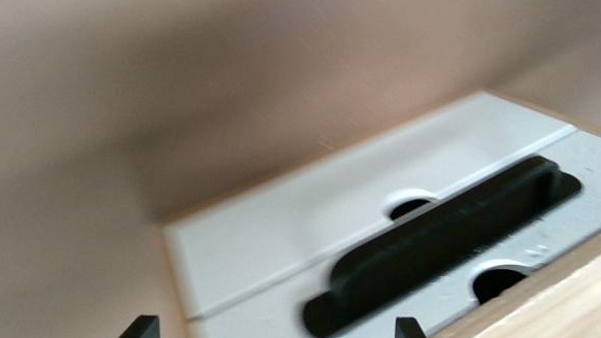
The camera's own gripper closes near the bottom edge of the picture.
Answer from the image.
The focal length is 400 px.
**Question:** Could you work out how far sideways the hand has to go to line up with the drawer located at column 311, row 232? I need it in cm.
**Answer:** Probably 1.6 centimetres to the right.

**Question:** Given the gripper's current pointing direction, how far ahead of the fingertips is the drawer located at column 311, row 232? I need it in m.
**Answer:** Around 0.131 metres to go.

